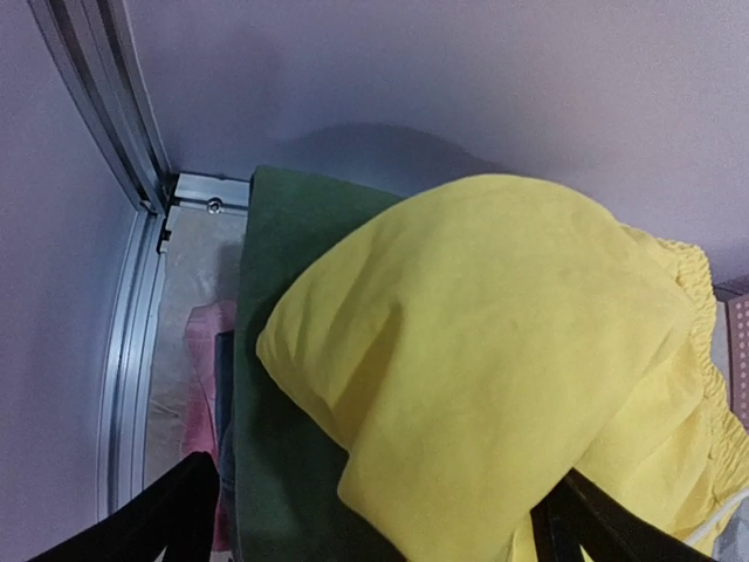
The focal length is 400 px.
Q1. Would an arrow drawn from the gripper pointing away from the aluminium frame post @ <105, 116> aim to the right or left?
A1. right

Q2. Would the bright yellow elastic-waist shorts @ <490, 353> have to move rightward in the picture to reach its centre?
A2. no

